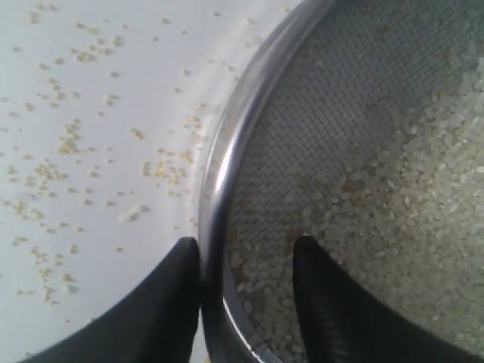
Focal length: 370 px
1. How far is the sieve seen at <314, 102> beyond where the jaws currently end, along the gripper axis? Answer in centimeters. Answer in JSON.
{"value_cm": 3.8}
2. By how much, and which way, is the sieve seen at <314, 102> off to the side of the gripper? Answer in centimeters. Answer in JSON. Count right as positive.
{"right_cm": 2.6}
